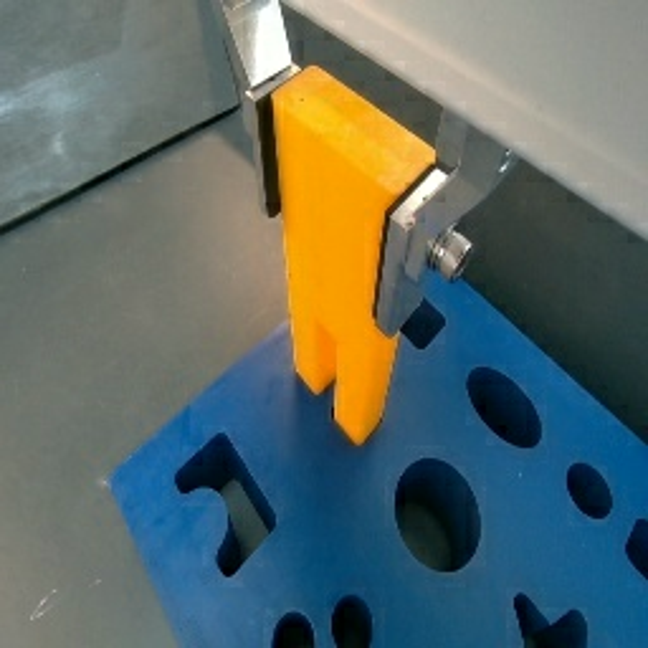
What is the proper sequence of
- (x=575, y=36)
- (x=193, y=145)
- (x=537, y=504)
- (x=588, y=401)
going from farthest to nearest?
(x=193, y=145) → (x=588, y=401) → (x=537, y=504) → (x=575, y=36)

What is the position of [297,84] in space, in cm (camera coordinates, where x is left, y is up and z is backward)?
(0.6, 5.8, -12.7)

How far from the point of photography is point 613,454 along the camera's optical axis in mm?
214

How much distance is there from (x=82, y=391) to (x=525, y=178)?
1.067 feet

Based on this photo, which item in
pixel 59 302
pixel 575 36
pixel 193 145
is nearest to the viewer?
pixel 575 36

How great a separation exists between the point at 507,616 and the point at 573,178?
0.546ft

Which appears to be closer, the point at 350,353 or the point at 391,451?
the point at 350,353

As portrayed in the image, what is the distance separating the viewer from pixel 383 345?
0.153 m

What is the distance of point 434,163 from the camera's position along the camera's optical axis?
0.358ft

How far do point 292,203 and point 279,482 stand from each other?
0.111 metres

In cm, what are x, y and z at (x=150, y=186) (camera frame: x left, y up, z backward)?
(16.2, 10.1, -38.3)

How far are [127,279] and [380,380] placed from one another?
0.806 ft

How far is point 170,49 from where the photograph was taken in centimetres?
40.8

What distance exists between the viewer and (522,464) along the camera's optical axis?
210 mm

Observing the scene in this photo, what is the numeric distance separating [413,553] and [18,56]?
1.450 ft

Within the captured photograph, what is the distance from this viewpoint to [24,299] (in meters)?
0.315

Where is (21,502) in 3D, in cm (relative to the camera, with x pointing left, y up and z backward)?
(18.4, -8.3, -24.3)

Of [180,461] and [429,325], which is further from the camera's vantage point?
[429,325]

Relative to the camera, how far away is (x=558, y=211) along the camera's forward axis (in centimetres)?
25.2

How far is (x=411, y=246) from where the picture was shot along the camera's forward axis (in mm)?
108

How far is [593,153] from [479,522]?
16.9 centimetres

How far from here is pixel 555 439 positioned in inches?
8.57

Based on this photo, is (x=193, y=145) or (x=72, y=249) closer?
(x=72, y=249)
